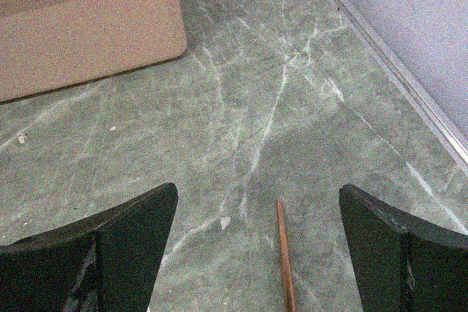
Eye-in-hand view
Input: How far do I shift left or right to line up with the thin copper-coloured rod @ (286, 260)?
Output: Roughly 0.7 inches to the right for the thin copper-coloured rod @ (286, 260).
